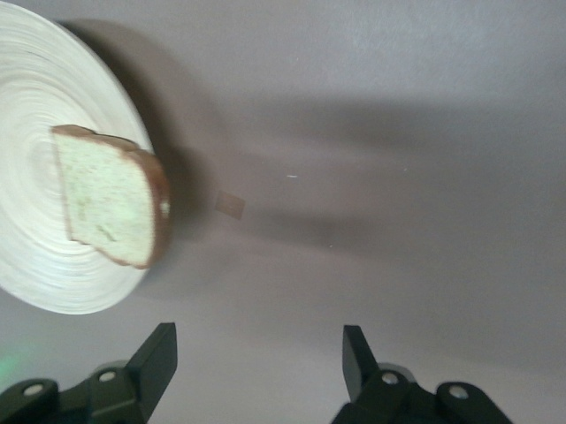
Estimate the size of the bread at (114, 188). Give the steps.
Real size ≈ 12.5 cm
Edges: (106, 136), (127, 264)
Size in pixels = √((127 − 106)² + (264 − 136)²) = 130 px
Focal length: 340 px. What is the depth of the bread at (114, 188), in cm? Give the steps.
Depth = focal length × real size / size in pixels = 340 × 12.5 / 130 = 32.7 cm
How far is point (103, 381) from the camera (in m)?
0.107
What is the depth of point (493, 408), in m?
0.094
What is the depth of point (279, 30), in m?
0.273
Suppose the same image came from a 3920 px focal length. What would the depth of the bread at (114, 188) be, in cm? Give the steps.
Depth = focal length × real size / size in pixels = 3920 × 12.5 / 130 = 376.9 cm
